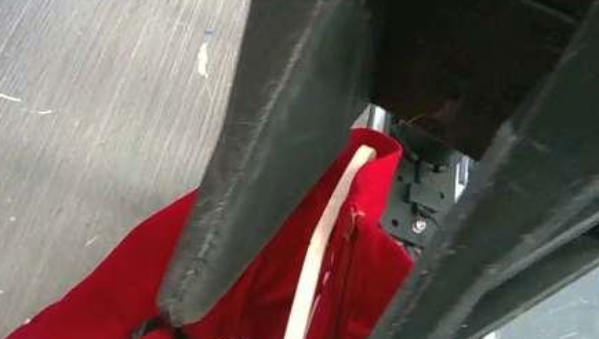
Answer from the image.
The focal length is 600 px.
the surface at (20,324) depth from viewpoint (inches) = 13.3
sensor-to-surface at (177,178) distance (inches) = 15.1
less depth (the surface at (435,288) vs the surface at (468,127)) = surface at (435,288)
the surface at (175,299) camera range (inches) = 4.8
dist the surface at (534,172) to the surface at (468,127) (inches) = 1.7
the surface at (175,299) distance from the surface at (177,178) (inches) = 10.6
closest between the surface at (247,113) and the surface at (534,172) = surface at (534,172)
